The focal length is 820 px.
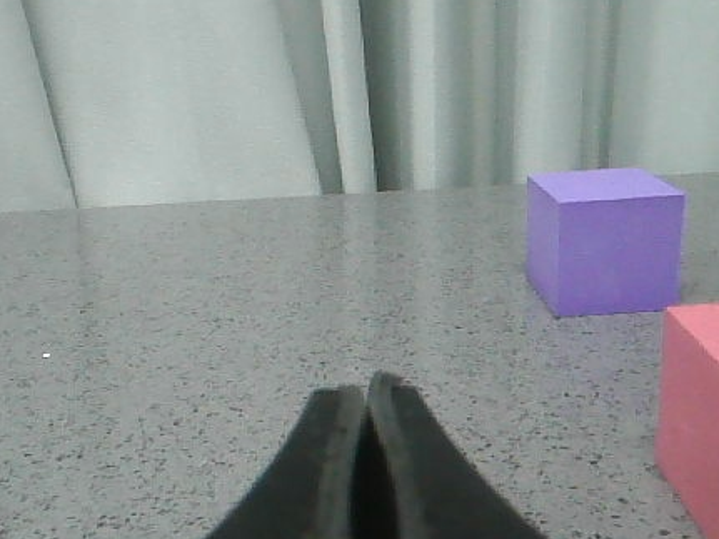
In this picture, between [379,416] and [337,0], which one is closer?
[379,416]

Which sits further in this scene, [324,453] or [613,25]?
[613,25]

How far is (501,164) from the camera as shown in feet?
2.242

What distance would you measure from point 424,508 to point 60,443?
0.274m

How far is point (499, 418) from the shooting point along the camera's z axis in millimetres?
321

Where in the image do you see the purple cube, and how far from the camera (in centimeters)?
(606, 239), 39.4 centimeters

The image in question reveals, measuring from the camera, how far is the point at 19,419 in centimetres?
34.2

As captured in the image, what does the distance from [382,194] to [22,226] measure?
27.7 centimetres

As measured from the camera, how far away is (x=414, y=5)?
0.618 m

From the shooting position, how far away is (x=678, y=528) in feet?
0.835

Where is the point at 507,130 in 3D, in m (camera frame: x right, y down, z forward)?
(0.123, -0.114, 0.673)

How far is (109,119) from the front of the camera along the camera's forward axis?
25.18 inches

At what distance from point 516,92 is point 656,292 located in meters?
0.298

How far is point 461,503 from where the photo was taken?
0.084m

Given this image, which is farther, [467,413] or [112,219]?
[112,219]

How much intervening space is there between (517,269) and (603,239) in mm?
86

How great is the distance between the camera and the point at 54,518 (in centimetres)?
27.8

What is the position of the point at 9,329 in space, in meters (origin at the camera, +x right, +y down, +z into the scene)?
(-0.185, 0.032, 0.436)
